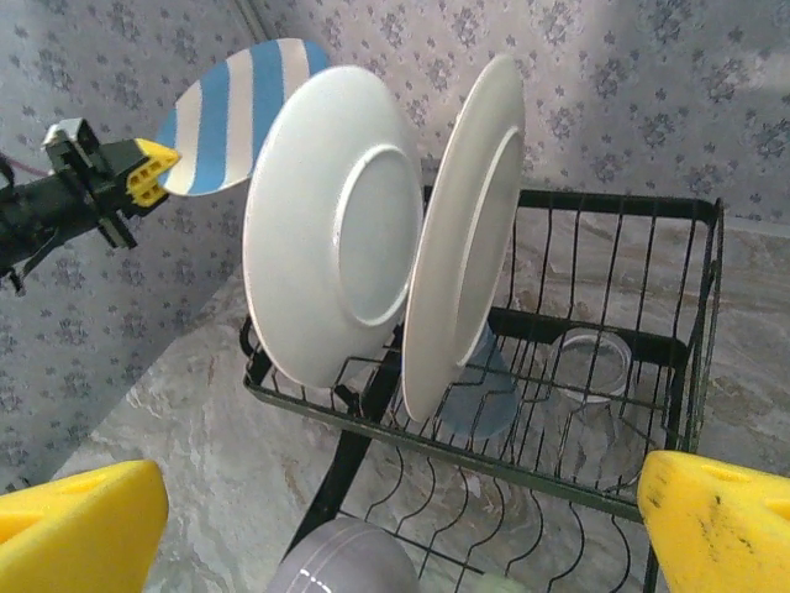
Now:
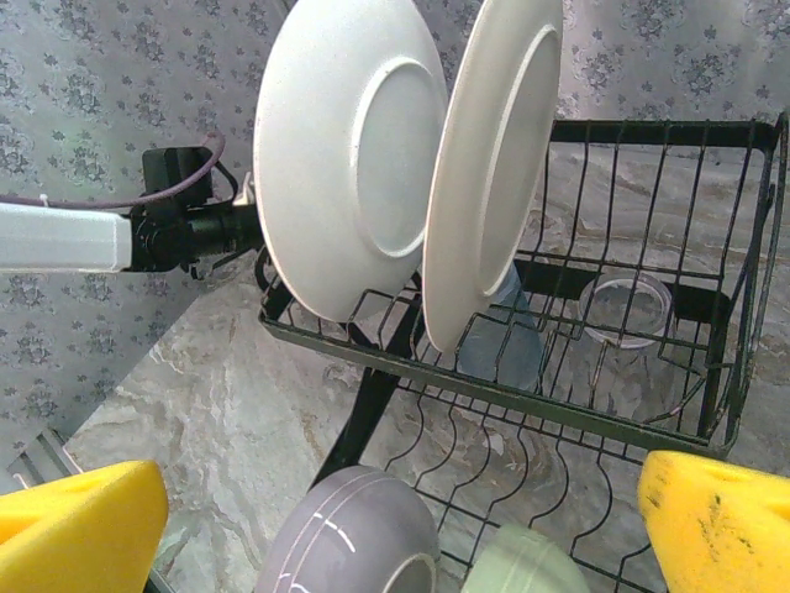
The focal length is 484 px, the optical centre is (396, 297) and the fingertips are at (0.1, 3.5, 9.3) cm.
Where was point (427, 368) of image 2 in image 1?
[407, 437]
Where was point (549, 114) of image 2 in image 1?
[517, 186]
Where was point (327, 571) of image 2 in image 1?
out of view
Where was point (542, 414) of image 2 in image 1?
[512, 482]
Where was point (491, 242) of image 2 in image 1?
[466, 314]
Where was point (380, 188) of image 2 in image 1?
[360, 263]
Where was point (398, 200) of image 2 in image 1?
[376, 273]
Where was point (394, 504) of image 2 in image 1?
[376, 558]
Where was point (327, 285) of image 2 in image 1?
[311, 358]
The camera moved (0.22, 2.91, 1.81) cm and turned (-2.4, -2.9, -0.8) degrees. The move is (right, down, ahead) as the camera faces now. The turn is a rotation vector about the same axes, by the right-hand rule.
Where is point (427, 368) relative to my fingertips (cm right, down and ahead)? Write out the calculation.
Same point in image 1: (407, 437)
Lens distortion: small
With the camera's turn undone = (407, 437) rotated by (2.4, 2.9, 0.8) degrees = (430, 416)
Shift in y = 416 - 368 = 48 px
Pixels from centre = 416 - 297 = 119 px
Depth = (focal length * move down - pixels from centre * move ahead) / shift = (484 * 2.91 - 119 * 1.81) / 48 = (1408.44 - 215.39) / 48 = 1193.05 / 48 = 24.9 cm
Right of the camera = (x - centre x) * depth / focal length = (427 - 396) * 24.9 / 484 = 1.6 cm
Down from the camera = (y - centre y) * depth / focal length = (368 - 297) * 24.9 / 484 = 3.7 cm
Offset = (right, down, depth) - fingertips = (1.6, 3.7, 24.9) - (0.1, 3.5, 9.3) = (1.5, 0.2, 15.6) cm
If I closed now, would that point be between the fingertips? no
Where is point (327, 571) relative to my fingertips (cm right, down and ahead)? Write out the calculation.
Same point in image 1: out of view, so can't triangulate
Depth by eye ≈ 29.6 cm
Right of the camera ≈ -4.3 cm
Down from the camera ≈ 17.0 cm
Offset = (right, down, depth) - fingertips = (-4.3, 17.0, 29.6) - (0.1, 3.5, 9.3) = (-4.4, 13.5, 20.3) cm
If I closed now, would that point be between the fingertips? no
